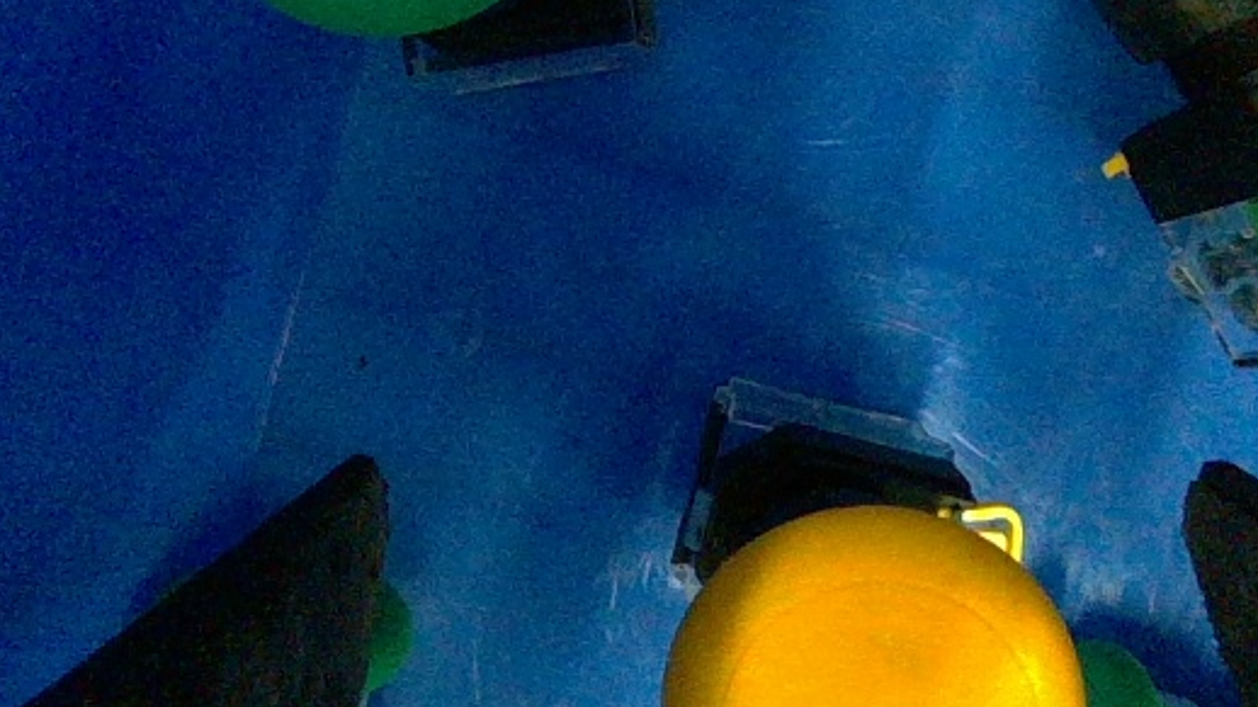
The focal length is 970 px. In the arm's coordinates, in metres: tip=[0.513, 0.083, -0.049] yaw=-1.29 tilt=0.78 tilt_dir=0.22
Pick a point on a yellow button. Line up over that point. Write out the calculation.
Yellow button: at (873, 696)
Where the gripper would land: (726, 487)
Gap right in the image ~ 0.007 m
Gap up in the image ~ -0.019 m
Image right, in the arm's axes = (cos(yaw), sin(yaw)) = (cos(-1.29), sin(-1.29)) = (0.277, -0.961)
Image up, in the arm's axes = (-sin(yaw), cos(yaw)) = (0.961, 0.277)
Move = gap right * image right + gap up * image up = 0.007 * (0.277, -0.961) + (-0.019) * (0.961, 0.277) = (-0.016, -0.012) m
Goal = tip + move = (0.513, 0.083) + (-0.016, -0.012) = (0.497, 0.071) m
Distance to move = sqrt((-0.016)**2 + (-0.012)**2) = 0.02000 m
Already lined up (within 0.02 m)? 0.02000 >= 0.02, so no
